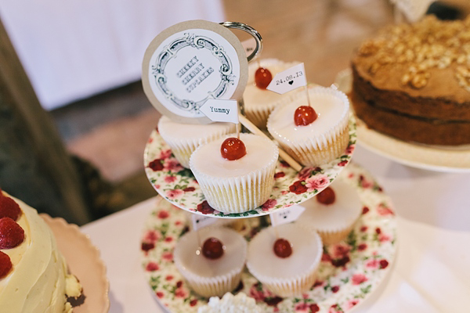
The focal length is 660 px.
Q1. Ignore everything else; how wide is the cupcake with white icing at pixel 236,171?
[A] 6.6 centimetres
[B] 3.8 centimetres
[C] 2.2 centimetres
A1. A

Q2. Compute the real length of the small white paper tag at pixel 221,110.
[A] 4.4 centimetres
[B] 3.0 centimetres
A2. B

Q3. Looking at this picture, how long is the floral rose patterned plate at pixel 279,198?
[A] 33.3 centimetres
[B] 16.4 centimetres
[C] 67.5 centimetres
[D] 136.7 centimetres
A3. B

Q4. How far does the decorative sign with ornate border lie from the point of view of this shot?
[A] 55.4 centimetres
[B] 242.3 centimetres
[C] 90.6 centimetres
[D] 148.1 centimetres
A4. A

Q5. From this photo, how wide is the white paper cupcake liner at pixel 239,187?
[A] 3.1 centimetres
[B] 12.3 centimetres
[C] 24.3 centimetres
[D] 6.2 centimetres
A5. D

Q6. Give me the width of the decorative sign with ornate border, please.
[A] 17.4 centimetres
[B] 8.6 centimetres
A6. B

